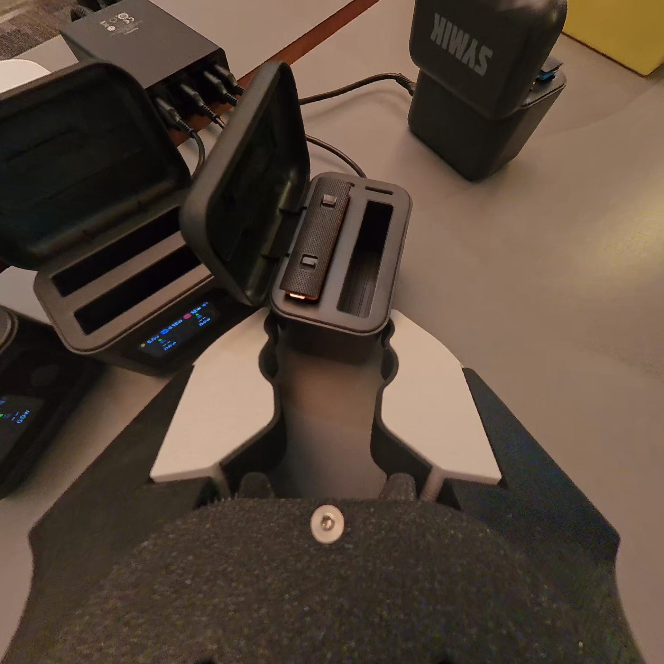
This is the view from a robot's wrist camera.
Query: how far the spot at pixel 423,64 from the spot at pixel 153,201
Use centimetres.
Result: ~16.4 centimetres.
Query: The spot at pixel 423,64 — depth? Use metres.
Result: ~0.157 metres.
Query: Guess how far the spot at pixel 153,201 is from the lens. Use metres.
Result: ~0.125 metres.
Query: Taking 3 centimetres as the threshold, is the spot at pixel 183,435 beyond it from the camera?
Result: Yes.
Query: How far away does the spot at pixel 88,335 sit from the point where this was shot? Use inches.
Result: ~3.9 inches.
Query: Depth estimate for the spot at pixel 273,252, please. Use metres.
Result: ~0.115 metres.
